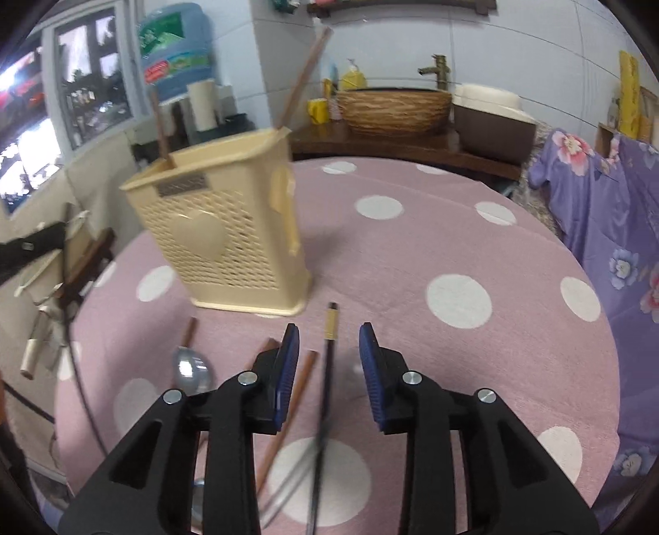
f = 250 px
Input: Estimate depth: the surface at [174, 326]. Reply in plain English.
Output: Depth: 238 mm.
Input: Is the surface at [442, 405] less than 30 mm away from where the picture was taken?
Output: no
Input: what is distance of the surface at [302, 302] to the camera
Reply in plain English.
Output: Depth: 242 mm.
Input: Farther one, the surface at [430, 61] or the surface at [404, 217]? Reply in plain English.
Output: The surface at [430, 61], it's more distant.
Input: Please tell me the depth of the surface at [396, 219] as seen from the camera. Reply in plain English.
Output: It's roughly 335 mm from the lens.
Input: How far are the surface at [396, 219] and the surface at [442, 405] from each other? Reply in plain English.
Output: Close to 298 mm.
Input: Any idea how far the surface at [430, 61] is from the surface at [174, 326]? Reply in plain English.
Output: About 1133 mm apart.
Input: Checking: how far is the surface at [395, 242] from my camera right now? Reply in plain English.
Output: The surface at [395, 242] sits about 297 mm away.
